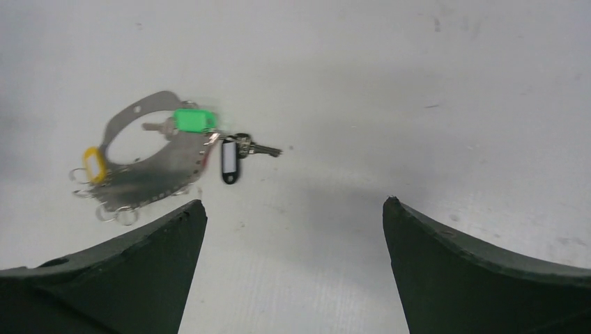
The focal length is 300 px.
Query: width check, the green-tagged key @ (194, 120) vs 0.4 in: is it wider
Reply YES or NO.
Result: YES
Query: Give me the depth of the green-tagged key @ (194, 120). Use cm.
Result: 29 cm
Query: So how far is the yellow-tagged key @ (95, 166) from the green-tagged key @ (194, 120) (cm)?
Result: 16 cm
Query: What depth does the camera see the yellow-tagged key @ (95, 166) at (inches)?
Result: 14 in
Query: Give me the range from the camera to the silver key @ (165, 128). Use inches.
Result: 13 in
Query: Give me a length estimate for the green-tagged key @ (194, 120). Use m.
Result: 0.04 m
